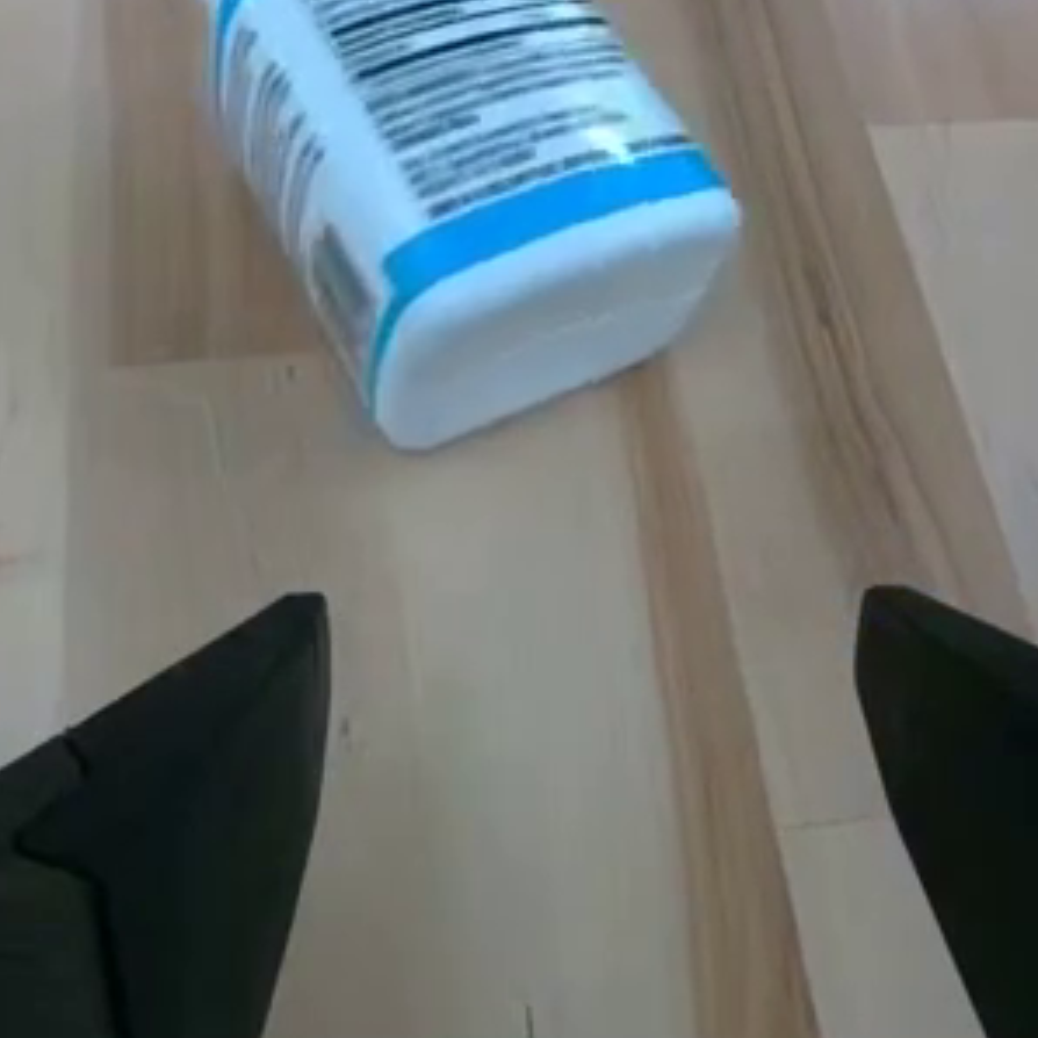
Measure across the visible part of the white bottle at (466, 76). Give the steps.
Actual size ≈ 5.0 cm
Edge pixels: (252, 190), (597, 8)
Apparent size = √((597 - 252)² + (190 - 8)²) = 390 px
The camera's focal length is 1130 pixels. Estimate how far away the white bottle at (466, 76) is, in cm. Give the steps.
Distance = focal length × actual size / apparent size = 1130 × 5.0 / 390 = 14.5 cm
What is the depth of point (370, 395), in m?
0.140
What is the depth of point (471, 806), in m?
0.139
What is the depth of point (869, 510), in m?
0.161
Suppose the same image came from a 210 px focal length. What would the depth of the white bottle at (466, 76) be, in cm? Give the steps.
Distance = focal length × actual size / apparent size = 210 × 5.0 / 390 = 2.7 cm
